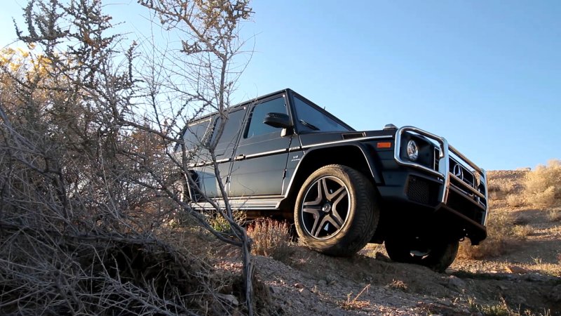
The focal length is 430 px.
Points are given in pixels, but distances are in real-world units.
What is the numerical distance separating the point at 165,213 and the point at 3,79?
4.55ft

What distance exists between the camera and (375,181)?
4.07m

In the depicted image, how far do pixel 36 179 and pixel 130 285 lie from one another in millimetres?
758

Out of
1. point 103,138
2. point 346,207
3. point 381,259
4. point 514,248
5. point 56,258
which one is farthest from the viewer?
point 514,248

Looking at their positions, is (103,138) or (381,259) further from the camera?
(381,259)

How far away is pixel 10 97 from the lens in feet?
8.89

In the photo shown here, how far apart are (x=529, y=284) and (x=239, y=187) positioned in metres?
3.64

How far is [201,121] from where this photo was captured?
288 cm

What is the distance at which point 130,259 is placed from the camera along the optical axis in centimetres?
229

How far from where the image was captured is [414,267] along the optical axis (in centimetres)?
464

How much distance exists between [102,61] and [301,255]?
2.66 metres

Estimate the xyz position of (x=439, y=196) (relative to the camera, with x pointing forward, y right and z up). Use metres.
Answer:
(4.05, 1.51, -0.37)

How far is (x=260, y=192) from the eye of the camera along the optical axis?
540 cm

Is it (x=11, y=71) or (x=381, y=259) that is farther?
(x=381, y=259)

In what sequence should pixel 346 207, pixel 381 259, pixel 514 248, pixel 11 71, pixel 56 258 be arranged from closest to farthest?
pixel 56 258, pixel 11 71, pixel 346 207, pixel 381 259, pixel 514 248

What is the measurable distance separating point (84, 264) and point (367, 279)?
8.94 ft

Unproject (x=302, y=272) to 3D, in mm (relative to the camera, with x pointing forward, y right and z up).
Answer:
(3838, 199, -1034)

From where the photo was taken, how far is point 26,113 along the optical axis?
2.43 meters

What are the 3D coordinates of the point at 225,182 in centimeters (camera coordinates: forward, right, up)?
(580, -75, -33)

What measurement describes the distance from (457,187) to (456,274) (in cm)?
149

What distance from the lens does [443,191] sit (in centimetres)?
406

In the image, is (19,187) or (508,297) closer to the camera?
(19,187)

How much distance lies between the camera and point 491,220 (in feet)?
33.5
